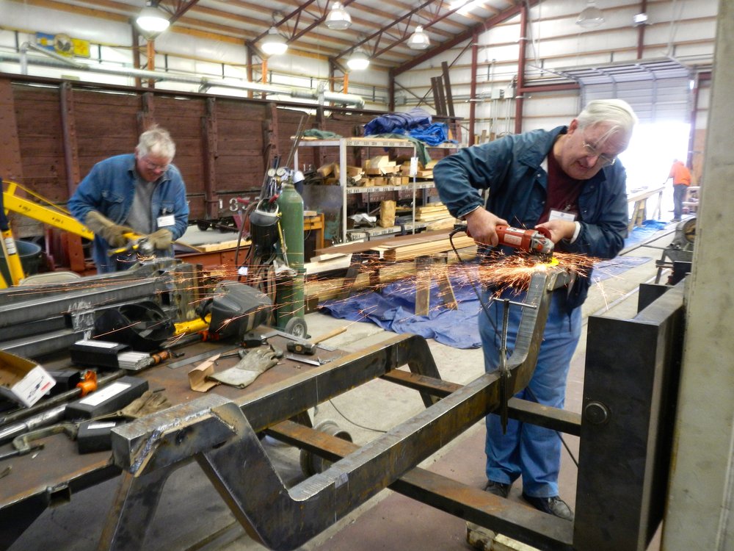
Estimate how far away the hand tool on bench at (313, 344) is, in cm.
249.6
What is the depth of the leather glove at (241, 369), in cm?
226.0
